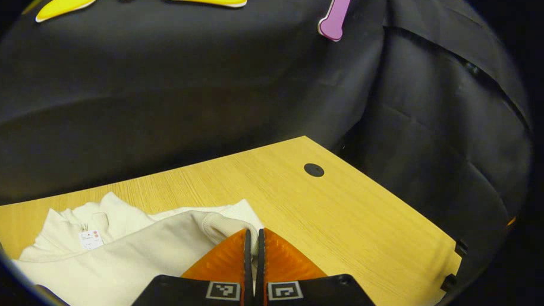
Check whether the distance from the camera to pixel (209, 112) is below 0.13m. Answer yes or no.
no

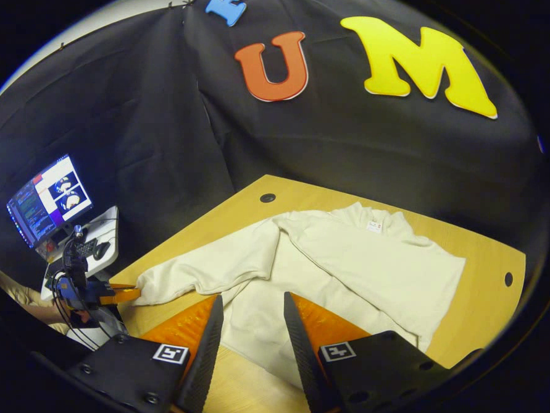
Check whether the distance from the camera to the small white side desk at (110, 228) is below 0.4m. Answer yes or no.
no

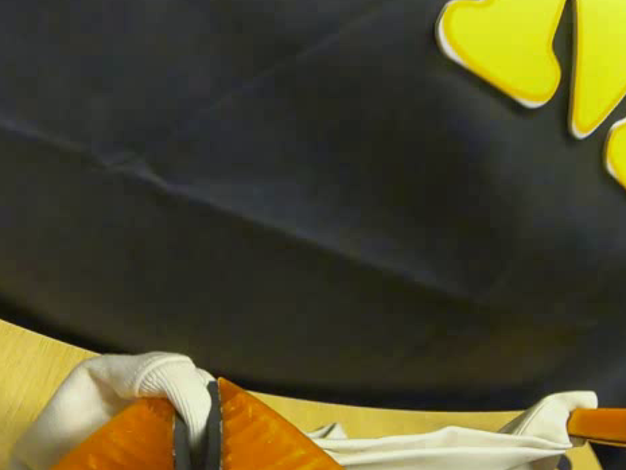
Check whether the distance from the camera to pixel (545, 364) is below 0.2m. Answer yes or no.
no

